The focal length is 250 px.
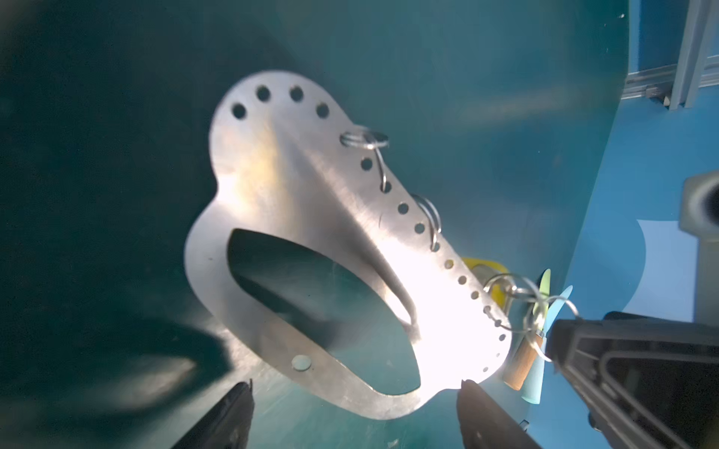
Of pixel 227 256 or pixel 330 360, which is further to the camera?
pixel 330 360

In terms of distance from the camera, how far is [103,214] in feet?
0.234

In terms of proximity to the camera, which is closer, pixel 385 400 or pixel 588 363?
pixel 588 363

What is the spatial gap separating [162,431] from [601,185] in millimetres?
715

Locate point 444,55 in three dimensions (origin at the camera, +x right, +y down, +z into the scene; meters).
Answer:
(0.052, -0.103, 0.147)

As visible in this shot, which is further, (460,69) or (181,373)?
(460,69)

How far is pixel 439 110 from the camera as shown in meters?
0.155

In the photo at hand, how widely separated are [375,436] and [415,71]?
22.3cm

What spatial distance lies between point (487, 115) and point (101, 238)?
228 millimetres

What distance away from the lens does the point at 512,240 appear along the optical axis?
0.906 feet

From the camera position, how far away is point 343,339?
142 millimetres

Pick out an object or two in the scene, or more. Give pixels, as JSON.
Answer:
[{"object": "keyring", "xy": [296, 202]}]

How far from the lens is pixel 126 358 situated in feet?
0.266

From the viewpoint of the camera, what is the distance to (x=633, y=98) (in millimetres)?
487

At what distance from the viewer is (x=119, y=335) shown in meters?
0.079

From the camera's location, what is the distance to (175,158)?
0.259 ft

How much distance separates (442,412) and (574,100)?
0.380m

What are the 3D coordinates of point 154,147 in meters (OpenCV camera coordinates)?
(-0.060, -0.027, 0.075)
